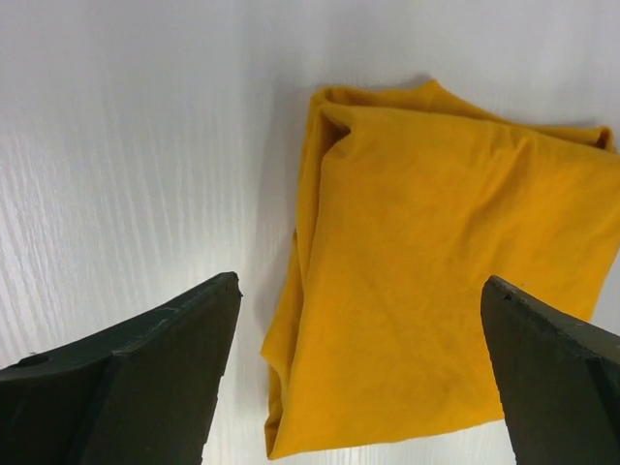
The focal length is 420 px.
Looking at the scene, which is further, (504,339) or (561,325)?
(504,339)

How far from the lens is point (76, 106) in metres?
0.19

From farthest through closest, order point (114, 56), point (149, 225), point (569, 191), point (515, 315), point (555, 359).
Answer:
point (569, 191) > point (149, 225) > point (114, 56) > point (515, 315) > point (555, 359)

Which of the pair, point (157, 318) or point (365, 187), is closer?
point (157, 318)

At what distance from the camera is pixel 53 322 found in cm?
22.1

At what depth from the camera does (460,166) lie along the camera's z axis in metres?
0.22

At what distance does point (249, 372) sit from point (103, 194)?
0.13m

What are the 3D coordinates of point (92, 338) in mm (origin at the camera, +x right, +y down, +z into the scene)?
(-46, 23, 95)

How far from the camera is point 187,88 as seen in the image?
0.661ft

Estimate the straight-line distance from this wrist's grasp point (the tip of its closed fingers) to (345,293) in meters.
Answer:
0.09

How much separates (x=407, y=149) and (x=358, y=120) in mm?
30

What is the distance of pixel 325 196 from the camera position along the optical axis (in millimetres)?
211

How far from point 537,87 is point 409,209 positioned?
12.1 centimetres

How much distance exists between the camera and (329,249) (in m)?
0.22

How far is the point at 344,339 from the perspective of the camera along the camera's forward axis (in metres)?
0.24

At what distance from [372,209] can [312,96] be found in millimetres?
66

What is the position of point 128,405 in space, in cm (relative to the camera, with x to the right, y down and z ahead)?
(-3.5, 3.3, 8.4)

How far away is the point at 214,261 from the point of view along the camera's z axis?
0.762 ft

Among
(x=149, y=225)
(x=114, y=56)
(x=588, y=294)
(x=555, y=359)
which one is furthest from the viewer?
(x=588, y=294)

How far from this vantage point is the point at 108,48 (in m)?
0.19

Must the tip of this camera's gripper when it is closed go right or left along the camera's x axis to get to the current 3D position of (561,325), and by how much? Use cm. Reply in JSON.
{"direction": "right", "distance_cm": 4.2}

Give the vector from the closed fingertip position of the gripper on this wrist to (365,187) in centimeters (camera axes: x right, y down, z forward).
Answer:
(1.2, -4.2, 6.5)

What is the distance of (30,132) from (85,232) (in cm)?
4.9

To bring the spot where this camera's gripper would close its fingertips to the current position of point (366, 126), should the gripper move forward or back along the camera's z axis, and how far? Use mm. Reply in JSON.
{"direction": "forward", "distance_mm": 52}

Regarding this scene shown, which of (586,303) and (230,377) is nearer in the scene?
(230,377)

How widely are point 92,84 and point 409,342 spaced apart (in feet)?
0.71

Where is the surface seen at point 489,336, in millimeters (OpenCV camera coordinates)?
(60, 35, 135)
